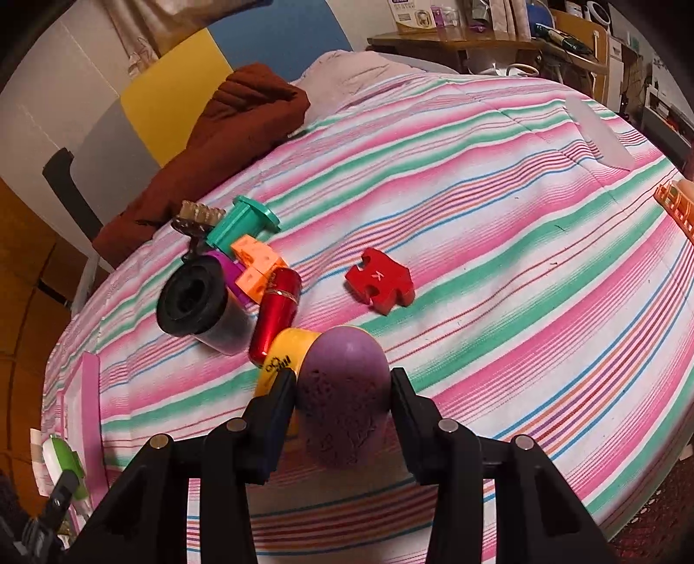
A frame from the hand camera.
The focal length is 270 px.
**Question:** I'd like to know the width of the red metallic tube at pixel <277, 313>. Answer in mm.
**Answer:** 25 millimeters

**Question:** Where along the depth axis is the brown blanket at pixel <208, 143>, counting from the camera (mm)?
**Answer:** 311 millimeters

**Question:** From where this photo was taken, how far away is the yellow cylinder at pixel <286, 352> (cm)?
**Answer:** 14.9 centimeters

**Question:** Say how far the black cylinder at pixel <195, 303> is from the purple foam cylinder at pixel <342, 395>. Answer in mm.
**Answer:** 113 millimeters

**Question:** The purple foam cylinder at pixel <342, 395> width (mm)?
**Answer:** 39 millimeters

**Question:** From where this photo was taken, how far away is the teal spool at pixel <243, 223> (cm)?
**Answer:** 23.3 centimeters

